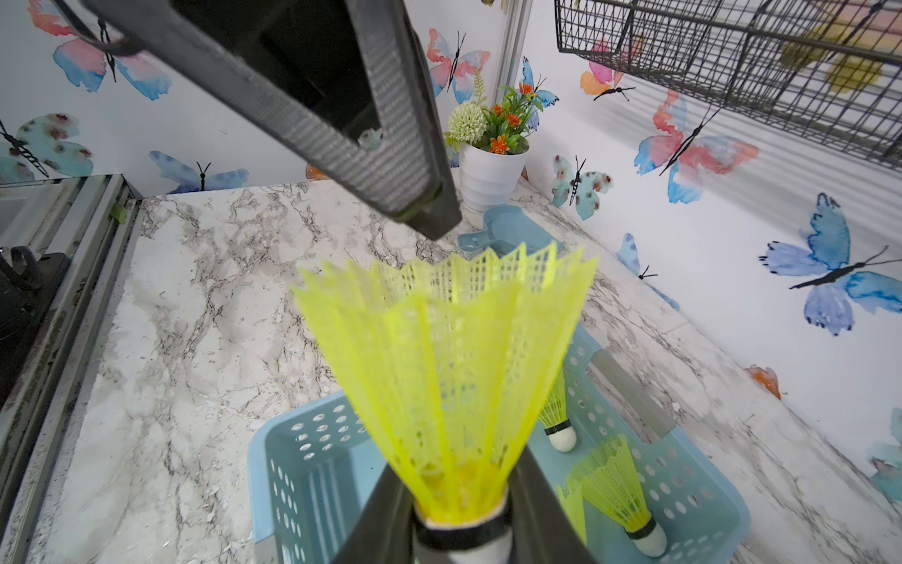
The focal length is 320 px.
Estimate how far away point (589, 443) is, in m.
0.324
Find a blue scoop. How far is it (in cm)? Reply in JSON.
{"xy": [509, 230], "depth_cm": 57.3}
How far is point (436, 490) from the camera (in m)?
0.066
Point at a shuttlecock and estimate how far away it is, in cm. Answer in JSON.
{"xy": [606, 471], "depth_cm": 26.1}
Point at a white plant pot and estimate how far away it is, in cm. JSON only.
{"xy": [490, 173], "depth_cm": 54.4}
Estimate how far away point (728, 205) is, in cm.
41.4
